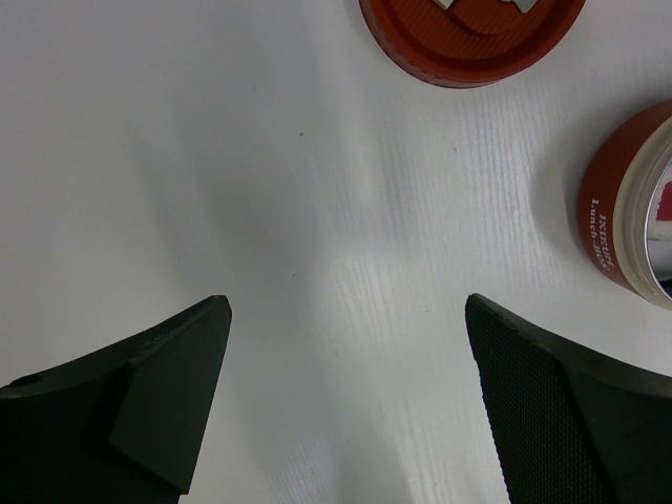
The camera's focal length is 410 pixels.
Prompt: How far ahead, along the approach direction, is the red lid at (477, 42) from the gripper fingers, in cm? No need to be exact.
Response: 13

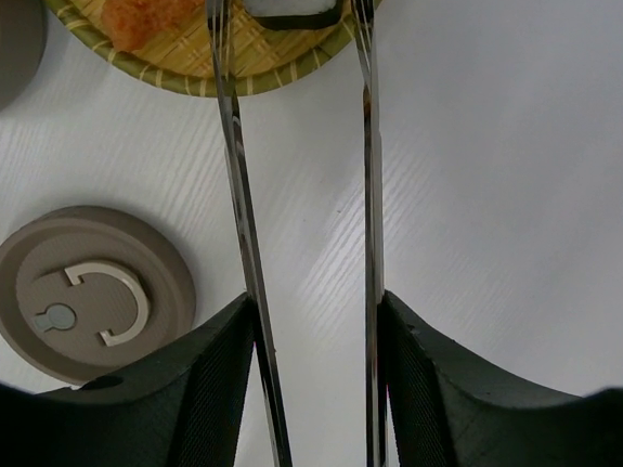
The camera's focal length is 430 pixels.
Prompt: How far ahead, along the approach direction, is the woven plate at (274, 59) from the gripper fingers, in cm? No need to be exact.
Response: 12

